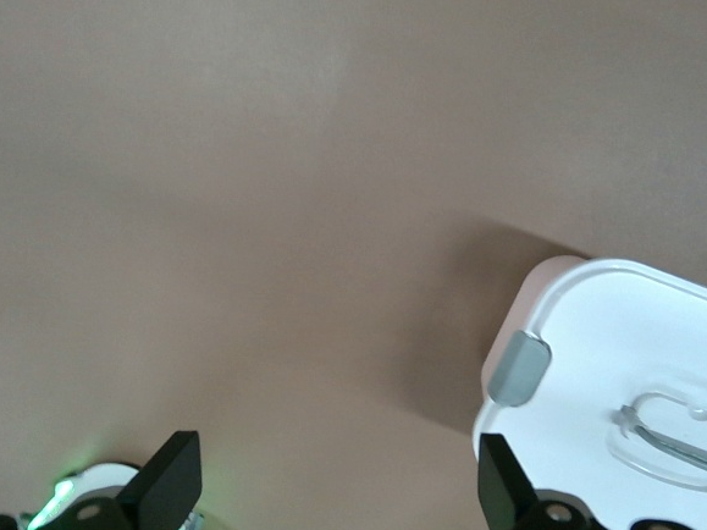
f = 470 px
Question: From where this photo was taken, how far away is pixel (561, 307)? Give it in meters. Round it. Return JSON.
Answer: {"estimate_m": 0.37}

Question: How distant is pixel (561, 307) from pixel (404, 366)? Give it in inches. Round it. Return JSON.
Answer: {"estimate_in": 10}

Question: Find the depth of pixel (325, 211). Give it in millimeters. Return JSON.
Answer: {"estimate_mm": 542}

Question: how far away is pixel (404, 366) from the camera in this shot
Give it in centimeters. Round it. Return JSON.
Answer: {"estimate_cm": 58}

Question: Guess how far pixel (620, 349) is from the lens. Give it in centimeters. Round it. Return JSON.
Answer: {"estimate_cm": 38}

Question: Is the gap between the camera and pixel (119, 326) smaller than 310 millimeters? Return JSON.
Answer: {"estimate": false}

